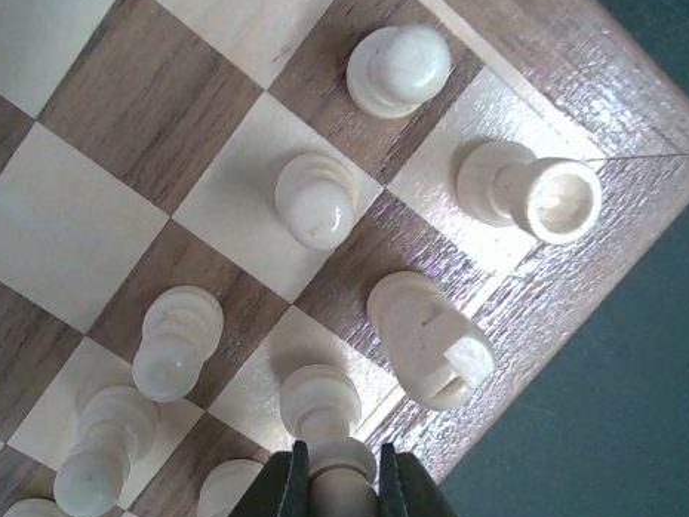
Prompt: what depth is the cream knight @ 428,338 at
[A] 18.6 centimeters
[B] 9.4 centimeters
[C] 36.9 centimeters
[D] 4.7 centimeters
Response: [B] 9.4 centimeters

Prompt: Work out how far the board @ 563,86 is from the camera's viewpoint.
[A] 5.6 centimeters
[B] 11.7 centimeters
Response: [B] 11.7 centimeters

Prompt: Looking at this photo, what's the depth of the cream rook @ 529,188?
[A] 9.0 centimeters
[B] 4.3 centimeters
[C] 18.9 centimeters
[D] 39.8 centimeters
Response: [A] 9.0 centimeters

